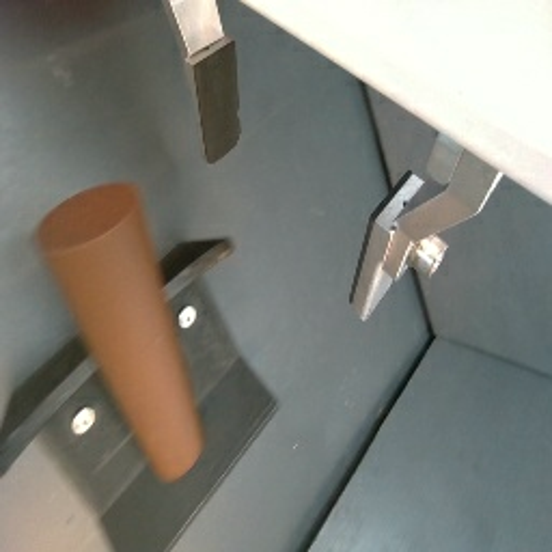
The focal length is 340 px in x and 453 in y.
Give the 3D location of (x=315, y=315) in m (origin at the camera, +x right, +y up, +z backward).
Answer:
(0.041, -0.027, -0.301)

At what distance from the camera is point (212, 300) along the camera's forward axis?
0.24 m

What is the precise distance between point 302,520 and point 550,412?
28.3cm

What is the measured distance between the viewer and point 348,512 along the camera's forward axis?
305 millimetres

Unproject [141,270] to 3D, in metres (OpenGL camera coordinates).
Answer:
(-0.047, 0.001, -0.122)

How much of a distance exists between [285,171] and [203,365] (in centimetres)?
13.4

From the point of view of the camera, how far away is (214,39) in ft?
0.43

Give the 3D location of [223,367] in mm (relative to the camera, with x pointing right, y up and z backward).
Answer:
(-34, -50, -246)

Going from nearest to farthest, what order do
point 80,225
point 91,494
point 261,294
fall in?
1. point 80,225
2. point 91,494
3. point 261,294

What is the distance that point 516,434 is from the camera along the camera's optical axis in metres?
0.35

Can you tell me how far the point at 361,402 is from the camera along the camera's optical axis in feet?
1.11

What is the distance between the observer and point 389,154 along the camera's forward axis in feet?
1.09

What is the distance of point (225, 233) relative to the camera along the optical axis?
0.825ft

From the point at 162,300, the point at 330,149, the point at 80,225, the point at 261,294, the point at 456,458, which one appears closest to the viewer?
the point at 80,225

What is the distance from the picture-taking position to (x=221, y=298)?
25.1 centimetres

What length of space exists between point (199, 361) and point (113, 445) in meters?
0.07

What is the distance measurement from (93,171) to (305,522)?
0.904 ft

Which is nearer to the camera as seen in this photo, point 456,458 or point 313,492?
point 313,492

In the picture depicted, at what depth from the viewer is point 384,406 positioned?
0.36 metres

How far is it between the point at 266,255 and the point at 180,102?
0.10 meters

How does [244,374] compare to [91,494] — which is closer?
[91,494]

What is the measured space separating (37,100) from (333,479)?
1.051 ft
